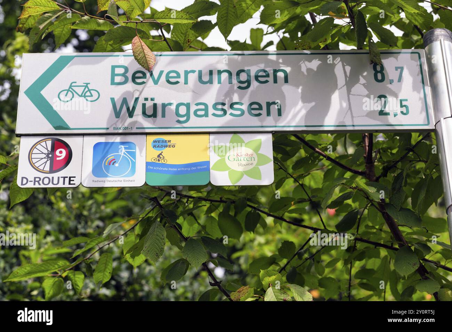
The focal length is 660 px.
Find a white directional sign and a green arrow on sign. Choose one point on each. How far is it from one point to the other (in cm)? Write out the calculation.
White directional sign: at (225, 94), depth: about 154.0 cm
Green arrow on sign: at (40, 98), depth: about 153.5 cm
Difference across the image: about 43.0 cm
Depth difference = 154.0 - 153.5 = 0.5 cm
Distance = sqrt(difference across the image^2 + depth difference^2) = sqrt(43.0^2 + 0.5^2) = 43.0 cm
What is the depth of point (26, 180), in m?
1.469
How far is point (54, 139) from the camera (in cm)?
150.4
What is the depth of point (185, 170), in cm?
147.1
